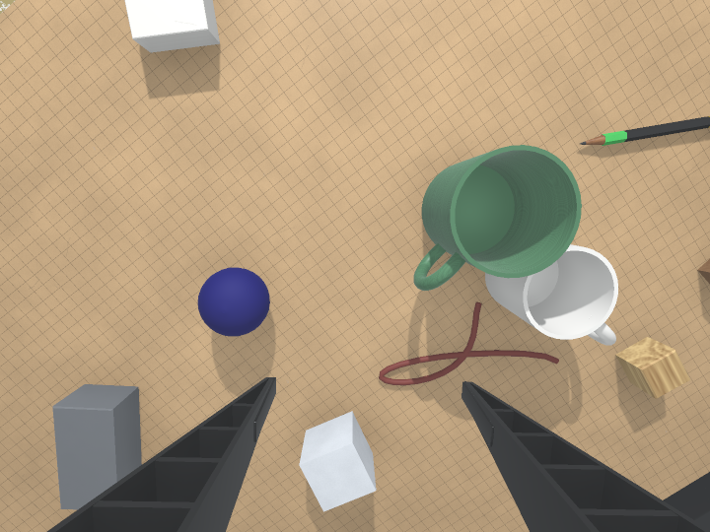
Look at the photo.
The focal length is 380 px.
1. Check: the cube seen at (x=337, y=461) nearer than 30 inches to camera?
Yes.
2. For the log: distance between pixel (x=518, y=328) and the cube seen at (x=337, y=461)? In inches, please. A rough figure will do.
8
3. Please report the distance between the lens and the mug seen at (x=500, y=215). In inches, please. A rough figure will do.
13
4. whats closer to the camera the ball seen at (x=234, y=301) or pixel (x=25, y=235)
ball seen at (x=234, y=301)
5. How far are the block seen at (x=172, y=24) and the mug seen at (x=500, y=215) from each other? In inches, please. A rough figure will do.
12
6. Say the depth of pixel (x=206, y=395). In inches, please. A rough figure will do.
14
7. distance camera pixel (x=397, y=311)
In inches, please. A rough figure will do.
14
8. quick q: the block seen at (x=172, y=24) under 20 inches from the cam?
Yes.
